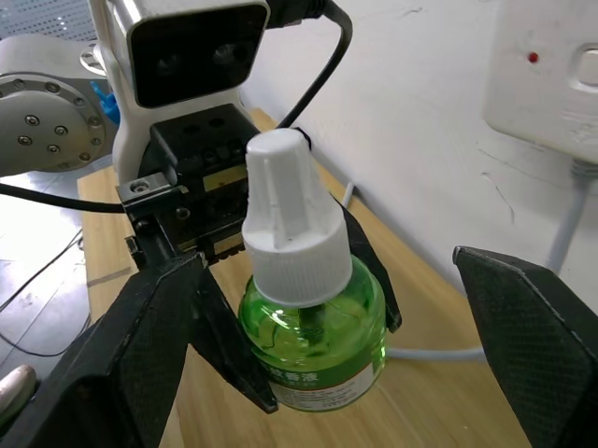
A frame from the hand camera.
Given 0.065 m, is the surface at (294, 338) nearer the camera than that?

no

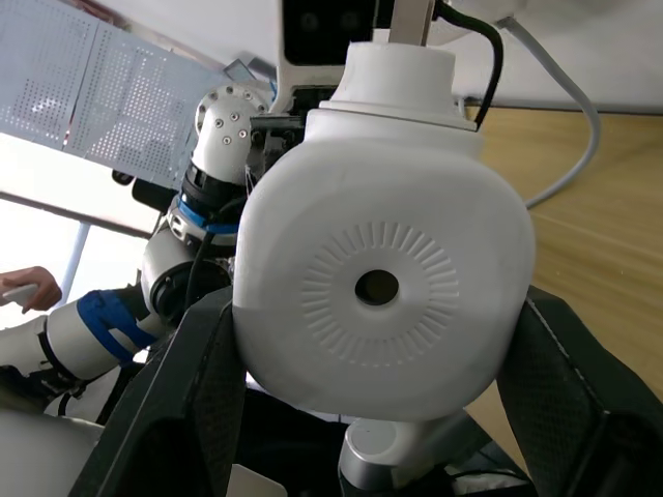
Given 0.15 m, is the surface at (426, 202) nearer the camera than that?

yes

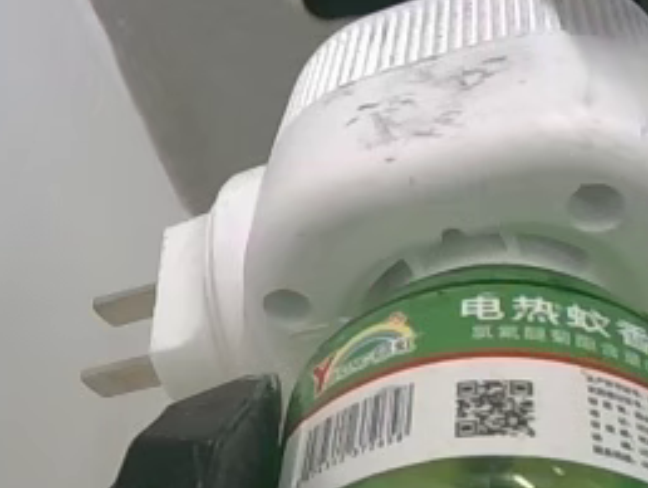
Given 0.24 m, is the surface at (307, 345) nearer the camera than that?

yes

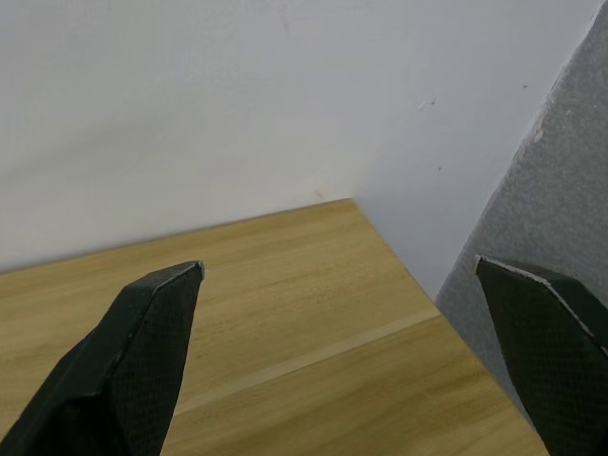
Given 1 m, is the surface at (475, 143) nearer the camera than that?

yes

